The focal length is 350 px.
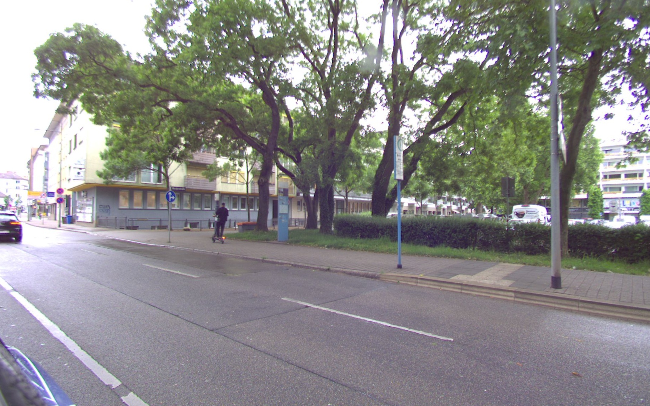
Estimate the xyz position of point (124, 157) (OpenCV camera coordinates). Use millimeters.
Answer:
(-13446, -2984, 23513)

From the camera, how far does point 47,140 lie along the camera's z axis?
2636 inches

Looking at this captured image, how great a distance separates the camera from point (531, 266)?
9201 millimetres

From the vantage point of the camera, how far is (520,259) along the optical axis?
1066 centimetres

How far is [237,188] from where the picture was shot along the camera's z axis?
42.8m

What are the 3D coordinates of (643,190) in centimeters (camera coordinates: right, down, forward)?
(6214, -242, 6987)

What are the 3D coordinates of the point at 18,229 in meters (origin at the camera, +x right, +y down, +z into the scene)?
(-14.08, 1.20, 16.01)

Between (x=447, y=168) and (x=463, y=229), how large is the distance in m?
7.41

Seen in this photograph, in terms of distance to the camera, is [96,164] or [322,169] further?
[96,164]

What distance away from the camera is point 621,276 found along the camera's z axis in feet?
25.8

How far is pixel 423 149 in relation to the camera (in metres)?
21.7

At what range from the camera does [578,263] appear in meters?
9.43

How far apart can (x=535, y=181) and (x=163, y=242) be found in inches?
2027

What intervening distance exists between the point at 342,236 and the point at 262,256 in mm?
6013

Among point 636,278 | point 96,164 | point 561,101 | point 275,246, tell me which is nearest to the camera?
point 561,101

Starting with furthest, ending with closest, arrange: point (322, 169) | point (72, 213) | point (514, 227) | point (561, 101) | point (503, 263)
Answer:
1. point (72, 213)
2. point (322, 169)
3. point (514, 227)
4. point (503, 263)
5. point (561, 101)

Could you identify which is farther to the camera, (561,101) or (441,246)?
(441,246)

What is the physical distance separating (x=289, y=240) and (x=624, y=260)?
12675 mm

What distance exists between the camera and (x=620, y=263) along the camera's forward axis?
9392 millimetres

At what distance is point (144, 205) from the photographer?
115 feet

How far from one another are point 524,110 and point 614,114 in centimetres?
922

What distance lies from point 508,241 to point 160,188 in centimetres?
3209

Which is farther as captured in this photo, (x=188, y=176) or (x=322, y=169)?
(x=188, y=176)
